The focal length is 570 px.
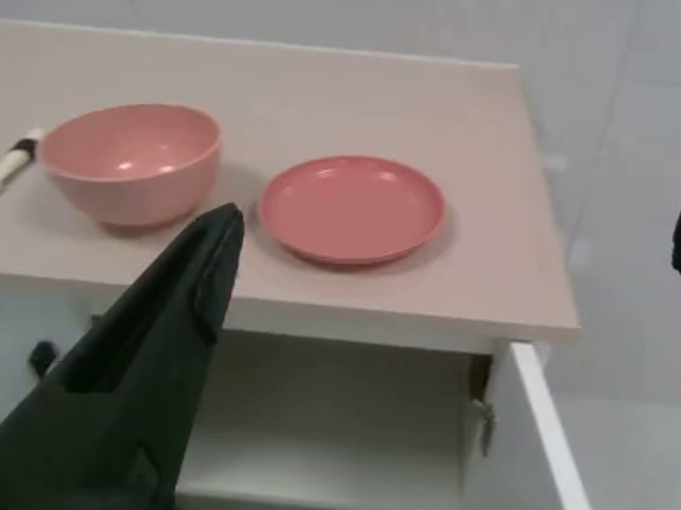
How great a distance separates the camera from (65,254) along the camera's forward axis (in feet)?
1.642

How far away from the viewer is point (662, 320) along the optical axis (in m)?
1.172

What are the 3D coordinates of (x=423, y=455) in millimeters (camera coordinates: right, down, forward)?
(107, 259, 729)

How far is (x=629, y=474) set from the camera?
110.5cm

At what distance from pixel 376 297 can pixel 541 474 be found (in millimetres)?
174

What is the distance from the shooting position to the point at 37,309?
507 mm

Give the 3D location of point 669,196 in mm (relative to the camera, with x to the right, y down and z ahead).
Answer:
(615, -108, 980)

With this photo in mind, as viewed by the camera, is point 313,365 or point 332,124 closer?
point 332,124

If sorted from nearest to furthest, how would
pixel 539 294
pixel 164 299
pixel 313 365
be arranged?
1. pixel 164 299
2. pixel 539 294
3. pixel 313 365

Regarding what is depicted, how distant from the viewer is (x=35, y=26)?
3.217ft

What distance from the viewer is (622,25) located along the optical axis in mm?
811

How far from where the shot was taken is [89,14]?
0.961 meters

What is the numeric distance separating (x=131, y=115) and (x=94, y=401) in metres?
0.534

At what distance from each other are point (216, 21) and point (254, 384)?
57.2cm

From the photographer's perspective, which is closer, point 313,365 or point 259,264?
point 259,264

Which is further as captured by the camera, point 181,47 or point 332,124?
point 181,47

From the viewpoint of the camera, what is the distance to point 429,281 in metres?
0.457

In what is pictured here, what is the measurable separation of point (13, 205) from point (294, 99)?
33.9 cm

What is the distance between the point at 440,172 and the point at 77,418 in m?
0.549

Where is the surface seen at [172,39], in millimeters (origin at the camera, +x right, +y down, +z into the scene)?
(-265, -347, 936)

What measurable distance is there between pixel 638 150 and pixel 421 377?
0.561m

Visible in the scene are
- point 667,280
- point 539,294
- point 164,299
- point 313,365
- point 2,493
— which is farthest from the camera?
point 667,280

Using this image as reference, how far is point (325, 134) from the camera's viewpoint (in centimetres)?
66.7
